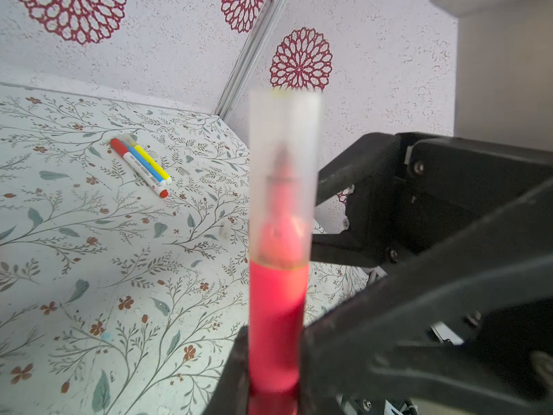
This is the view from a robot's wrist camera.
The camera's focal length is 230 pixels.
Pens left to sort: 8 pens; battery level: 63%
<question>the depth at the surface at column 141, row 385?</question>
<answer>24.3 centimetres</answer>
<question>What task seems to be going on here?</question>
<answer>Picking up and moving marker pens.</answer>
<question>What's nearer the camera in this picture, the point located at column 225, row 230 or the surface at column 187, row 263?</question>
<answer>the surface at column 187, row 263</answer>
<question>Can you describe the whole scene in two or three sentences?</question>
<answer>A black gripper holds a marker-like object upright, close to the camera. Behind it, a few colourful pens lie together on a surface with a floral pattern. The pale walls beyond are decorated with round, lacy motifs.</answer>
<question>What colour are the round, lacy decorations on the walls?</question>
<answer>They are dark red.</answer>
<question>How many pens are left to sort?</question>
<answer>There are 8 pens left to sort.</answer>
